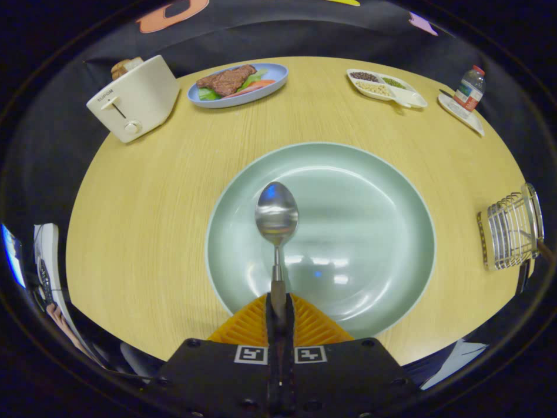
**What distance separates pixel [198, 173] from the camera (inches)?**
8.6in.

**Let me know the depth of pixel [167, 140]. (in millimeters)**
259mm.

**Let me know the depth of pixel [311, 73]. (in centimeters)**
32.3cm.

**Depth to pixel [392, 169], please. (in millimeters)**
159mm.

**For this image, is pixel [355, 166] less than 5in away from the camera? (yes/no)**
No.

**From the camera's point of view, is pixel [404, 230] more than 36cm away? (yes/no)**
No.

